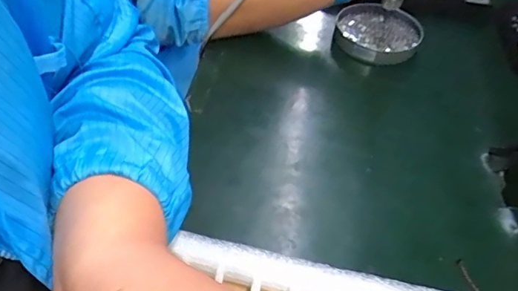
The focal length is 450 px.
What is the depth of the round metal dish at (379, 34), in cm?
62.9
